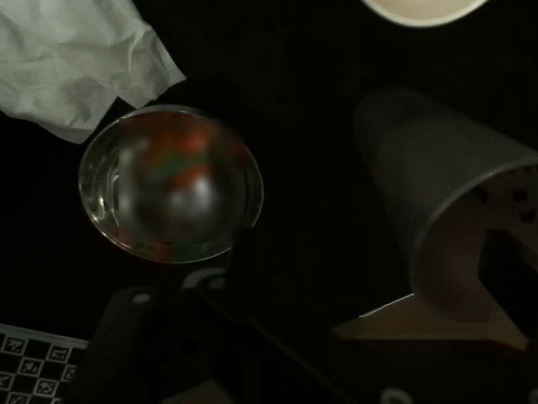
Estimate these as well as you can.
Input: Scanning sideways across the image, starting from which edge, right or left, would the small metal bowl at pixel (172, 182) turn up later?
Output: right
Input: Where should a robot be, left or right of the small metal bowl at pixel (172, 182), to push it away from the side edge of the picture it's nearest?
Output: left
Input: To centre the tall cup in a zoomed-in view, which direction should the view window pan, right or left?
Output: right
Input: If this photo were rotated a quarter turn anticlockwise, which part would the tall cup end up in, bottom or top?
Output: top
